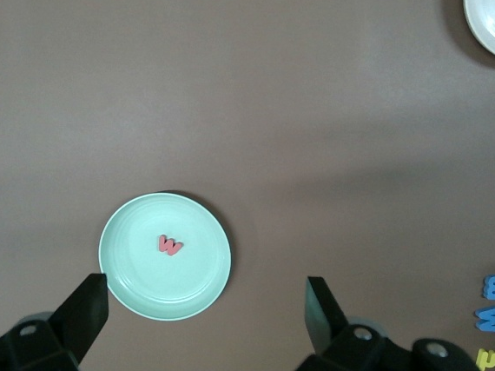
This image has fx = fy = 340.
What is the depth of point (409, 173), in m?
0.496
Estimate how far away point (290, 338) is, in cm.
53.5
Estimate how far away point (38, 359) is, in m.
0.087
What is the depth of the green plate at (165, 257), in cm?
51.9
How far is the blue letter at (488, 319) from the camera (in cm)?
54.7
